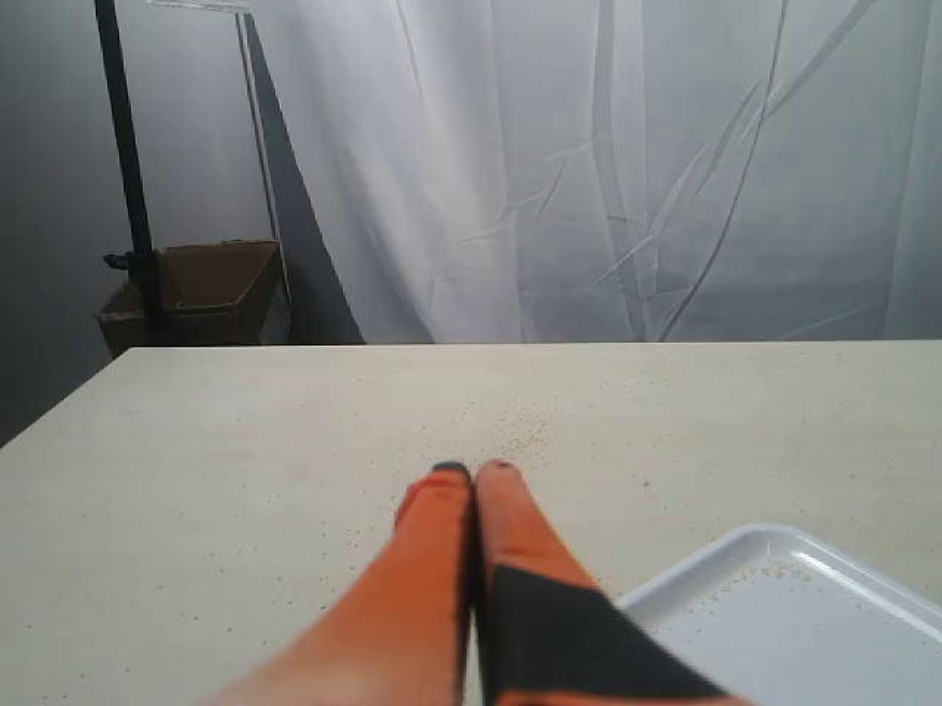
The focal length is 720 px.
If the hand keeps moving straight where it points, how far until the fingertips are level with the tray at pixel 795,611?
Around 208 mm to go.
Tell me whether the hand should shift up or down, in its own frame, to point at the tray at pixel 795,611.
It's down.
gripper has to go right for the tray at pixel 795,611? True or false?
True
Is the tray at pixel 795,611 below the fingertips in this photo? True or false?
True.
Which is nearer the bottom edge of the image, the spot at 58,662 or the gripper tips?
The spot at 58,662 is closer to the bottom edge than the gripper tips.
